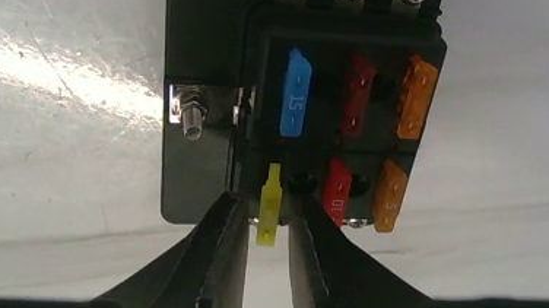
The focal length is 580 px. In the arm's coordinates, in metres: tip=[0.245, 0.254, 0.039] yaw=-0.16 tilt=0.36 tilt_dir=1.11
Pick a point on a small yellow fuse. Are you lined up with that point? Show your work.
Small yellow fuse: at (269, 206)
Going straight down, the gripper lands at: (256, 205)
Error right in the picture: about 0.003 m
Error up in the picture: about 0.000 m
Picture right, in the arm's axes = (cos(yaw), sin(yaw)) = (cos(-0.16), sin(-0.16)) = (0.987, -0.159)
Picture up, in the arm's axes = (-sin(yaw), cos(yaw)) = (0.159, 0.987)
Move = error right * picture right + error up * picture up = 0.003 * (0.987, -0.159) + 0.000 * (0.159, 0.987) = (0.003, 0.000) m
Target = tip + move = (0.245, 0.254) + (0.003, 0.000) = (0.248, 0.254) m
Distance to move = sqrt(0.003^2 + 0.000^2) = 0.003 m
Lined up (within 0.02 m)? 0.003 < 0.02, so yes
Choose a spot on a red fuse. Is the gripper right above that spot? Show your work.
Red fuse: at (359, 78)
Going straight down, the gripper lands at: (256, 205)
Error right in the picture: about 0.026 m
Error up in the picture: about 0.033 m
Picture right, in the arm's axes = (cos(yaw), sin(yaw)) = (cos(-0.16), sin(-0.16)) = (0.987, -0.159)
Picture up, in the arm's axes = (-sin(yaw), cos(yaw)) = (0.159, 0.987)
Move = error right * picture right + error up * picture up = 0.026 * (0.987, -0.159) + 0.033 * (0.159, 0.987) = (0.031, 0.028) m
Target = tip + move = (0.245, 0.254) + (0.031, 0.028) = (0.276, 0.282) m
Distance to move = sqrt(0.031^2 + 0.028^2) = 0.042 m
Lined up (within 0.02 m)? 0.042 >= 0.02, so no
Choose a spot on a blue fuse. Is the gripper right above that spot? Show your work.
Blue fuse: at (298, 73)
Going straight down, the gripper lands at: (256, 205)
Error right in the picture: about 0.010 m
Error up in the picture: about 0.036 m
Picture right, in the arm's axes = (cos(yaw), sin(yaw)) = (cos(-0.16), sin(-0.16)) = (0.987, -0.159)
Picture up, in the arm's axes = (-sin(yaw), cos(yaw)) = (0.159, 0.987)
Move = error right * picture right + error up * picture up = 0.010 * (0.987, -0.159) + 0.036 * (0.159, 0.987) = (0.016, 0.034) m
Target = tip + move = (0.245, 0.254) + (0.016, 0.034) = (0.261, 0.288) m
Distance to move = sqrt(0.016^2 + 0.034^2) = 0.038 m
Lined up (within 0.02 m)? 0.038 >= 0.02, so no
